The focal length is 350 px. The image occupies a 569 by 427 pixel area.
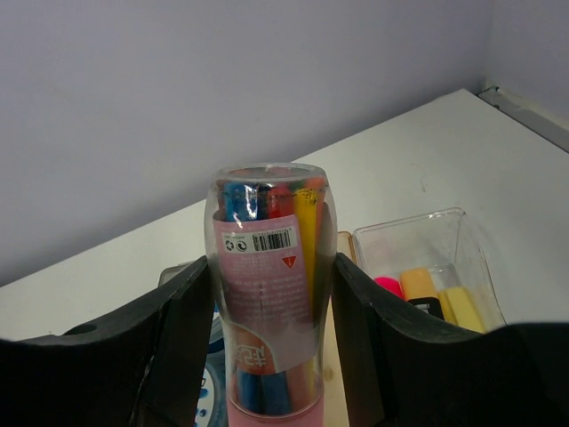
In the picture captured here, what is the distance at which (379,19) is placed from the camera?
377 millimetres

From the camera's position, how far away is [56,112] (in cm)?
37.1

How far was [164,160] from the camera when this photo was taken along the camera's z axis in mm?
437

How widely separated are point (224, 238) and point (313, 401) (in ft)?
0.24

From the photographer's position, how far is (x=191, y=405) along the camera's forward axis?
0.11 meters

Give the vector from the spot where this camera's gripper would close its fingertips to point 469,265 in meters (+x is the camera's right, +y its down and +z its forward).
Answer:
(0.157, 0.022, 0.140)

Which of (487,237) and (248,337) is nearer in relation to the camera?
(248,337)

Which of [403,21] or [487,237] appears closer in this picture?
[487,237]

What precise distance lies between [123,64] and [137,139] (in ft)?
0.28

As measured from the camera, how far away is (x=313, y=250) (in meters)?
0.11

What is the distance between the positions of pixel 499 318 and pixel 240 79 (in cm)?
33.5

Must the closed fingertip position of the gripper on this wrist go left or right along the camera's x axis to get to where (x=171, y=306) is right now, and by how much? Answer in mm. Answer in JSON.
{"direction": "left", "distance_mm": 25}

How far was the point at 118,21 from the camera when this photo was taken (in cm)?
32.9

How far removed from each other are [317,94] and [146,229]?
0.903ft

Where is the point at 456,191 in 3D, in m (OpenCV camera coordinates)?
(0.169, -0.024, 0.347)

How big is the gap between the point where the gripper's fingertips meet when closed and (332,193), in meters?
0.26

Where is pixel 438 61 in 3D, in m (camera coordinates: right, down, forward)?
(0.186, -0.188, 0.424)

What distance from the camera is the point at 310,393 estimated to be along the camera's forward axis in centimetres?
12.9

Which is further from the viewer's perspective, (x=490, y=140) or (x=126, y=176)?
(x=126, y=176)

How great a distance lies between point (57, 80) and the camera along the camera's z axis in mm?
351

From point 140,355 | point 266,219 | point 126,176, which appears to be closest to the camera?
point 140,355

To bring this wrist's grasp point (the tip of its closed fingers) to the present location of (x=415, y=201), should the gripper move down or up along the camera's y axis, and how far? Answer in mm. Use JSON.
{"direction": "up", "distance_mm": 34}

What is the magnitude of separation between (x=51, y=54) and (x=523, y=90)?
508 mm

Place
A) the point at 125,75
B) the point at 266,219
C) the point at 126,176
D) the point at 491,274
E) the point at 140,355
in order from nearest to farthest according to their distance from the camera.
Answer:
the point at 140,355 → the point at 266,219 → the point at 491,274 → the point at 125,75 → the point at 126,176

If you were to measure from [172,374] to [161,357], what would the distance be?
0.033 feet

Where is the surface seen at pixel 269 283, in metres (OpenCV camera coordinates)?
(-0.005, 0.021, 0.109)

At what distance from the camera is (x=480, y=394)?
43 mm
